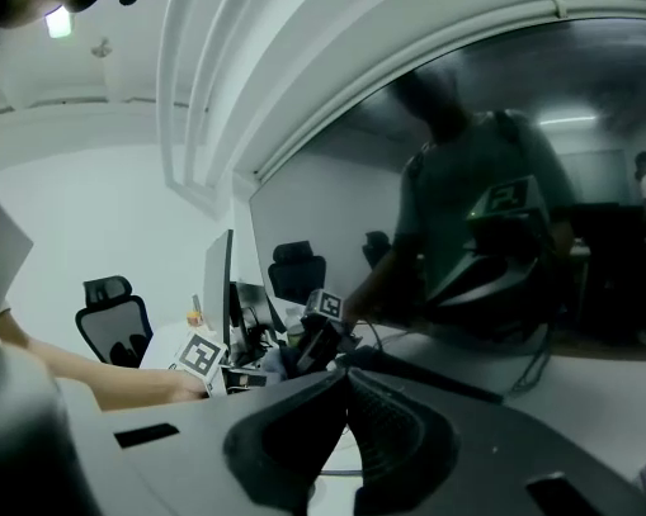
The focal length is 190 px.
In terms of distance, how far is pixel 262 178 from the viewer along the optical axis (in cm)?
137.1

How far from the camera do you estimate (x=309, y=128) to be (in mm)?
857

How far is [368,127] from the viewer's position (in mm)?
126

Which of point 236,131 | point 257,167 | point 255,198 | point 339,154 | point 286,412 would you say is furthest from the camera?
point 257,167

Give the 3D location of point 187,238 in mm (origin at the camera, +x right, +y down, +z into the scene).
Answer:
(-1310, -196, 1703)

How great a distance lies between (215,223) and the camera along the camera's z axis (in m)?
1.883

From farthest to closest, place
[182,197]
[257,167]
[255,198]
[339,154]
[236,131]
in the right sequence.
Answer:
[182,197]
[257,167]
[236,131]
[255,198]
[339,154]

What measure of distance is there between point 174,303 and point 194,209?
91.3cm

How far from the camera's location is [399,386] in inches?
3.02

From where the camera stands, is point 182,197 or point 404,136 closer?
point 404,136

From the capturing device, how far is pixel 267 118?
813 millimetres

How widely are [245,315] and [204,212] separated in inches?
55.54

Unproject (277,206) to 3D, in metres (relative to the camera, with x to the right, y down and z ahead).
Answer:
(-0.060, -0.067, 0.247)

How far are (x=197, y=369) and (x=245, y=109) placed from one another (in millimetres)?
1238

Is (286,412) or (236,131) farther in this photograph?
(236,131)

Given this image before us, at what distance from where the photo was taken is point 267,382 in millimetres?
302

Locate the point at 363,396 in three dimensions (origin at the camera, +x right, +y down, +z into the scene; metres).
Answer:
(0.019, 0.071, 0.083)

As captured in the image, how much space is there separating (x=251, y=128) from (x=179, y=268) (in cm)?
138.9

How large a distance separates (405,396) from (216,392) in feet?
1.009

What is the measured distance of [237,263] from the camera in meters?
1.282

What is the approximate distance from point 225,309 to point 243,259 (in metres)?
0.921

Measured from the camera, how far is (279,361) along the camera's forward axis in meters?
0.353
